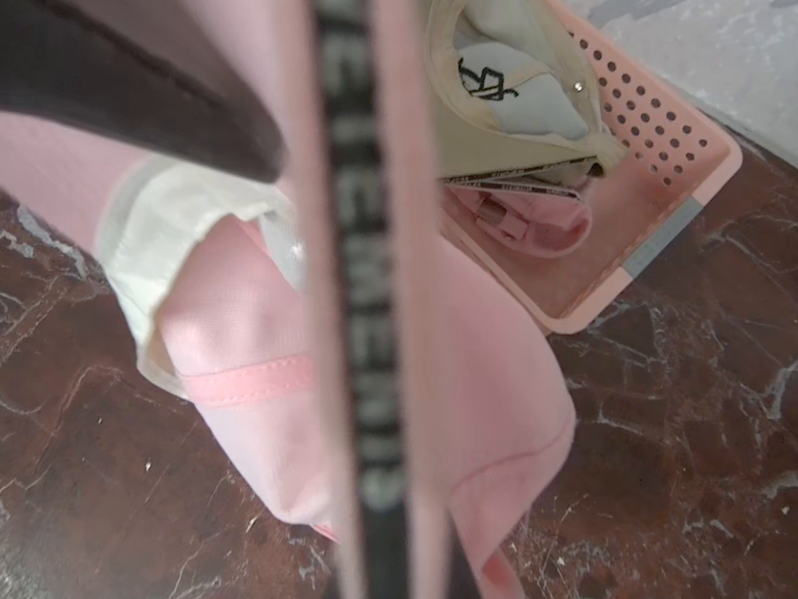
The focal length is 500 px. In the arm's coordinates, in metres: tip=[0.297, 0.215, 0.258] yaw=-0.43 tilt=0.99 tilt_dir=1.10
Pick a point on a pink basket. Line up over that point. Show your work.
Pink basket: at (662, 184)
Where the gripper would land: (376, 535)
Offset right in the image ≈ 0.236 m
Offset up in the image ≈ 0.241 m
Image right, in the arm's axes = (cos(yaw), sin(yaw)) = (cos(-0.43), sin(-0.43)) = (0.909, -0.417)
Image up, in the arm's axes = (-sin(yaw), cos(yaw)) = (0.417, 0.909)
Move = offset right · image right + offset up · image up = 0.236 · (0.909, -0.417) + 0.241 · (0.417, 0.909) = (0.315, 0.121) m
Target = tip + move = (0.297, 0.215) + (0.315, 0.121) = (0.612, 0.336) m
Length of the move = √(0.315² + 0.121²) = 0.337 m
Lined up before moving (within 0.02 m)? 0.337 ≥ 0.02, so no
